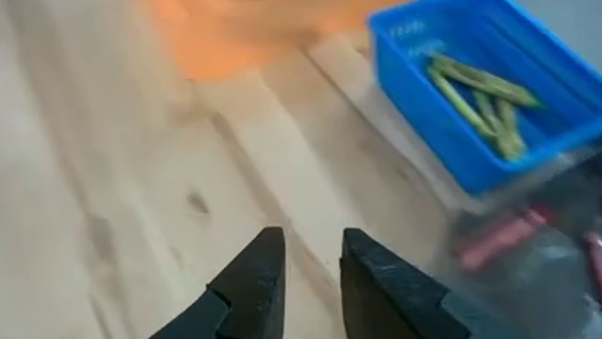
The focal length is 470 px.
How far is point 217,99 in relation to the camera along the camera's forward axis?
37.2 cm

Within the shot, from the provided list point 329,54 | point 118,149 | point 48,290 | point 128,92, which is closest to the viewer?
point 48,290

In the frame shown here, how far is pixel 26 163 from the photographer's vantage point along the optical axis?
328 millimetres

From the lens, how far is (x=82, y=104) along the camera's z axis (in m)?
0.363

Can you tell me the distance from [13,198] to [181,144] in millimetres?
119

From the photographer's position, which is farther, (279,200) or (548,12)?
(548,12)

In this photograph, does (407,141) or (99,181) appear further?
(407,141)

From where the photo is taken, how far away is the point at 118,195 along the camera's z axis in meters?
0.317

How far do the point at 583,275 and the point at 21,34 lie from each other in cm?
47.1

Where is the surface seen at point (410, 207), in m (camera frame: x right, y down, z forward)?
(0.074, 0.026, 0.325)

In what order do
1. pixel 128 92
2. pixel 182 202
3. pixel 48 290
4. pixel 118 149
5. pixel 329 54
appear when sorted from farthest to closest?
pixel 329 54 → pixel 128 92 → pixel 118 149 → pixel 182 202 → pixel 48 290

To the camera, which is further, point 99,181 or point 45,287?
point 99,181

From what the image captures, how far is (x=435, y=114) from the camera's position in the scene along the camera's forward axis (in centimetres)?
32.0

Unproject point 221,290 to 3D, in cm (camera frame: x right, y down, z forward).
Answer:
(-1.2, 1.9, 7.3)

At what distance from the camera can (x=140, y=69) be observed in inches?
15.22

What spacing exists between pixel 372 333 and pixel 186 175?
0.867 feet

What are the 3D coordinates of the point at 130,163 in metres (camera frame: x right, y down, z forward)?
(-0.122, -0.004, 0.333)

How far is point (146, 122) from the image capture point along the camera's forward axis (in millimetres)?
355

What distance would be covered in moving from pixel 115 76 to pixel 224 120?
103 millimetres

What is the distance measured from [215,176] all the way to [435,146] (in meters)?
0.157

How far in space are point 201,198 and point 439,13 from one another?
23.2cm

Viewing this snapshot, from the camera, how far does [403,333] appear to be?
2.81 inches

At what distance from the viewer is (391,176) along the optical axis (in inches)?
13.35
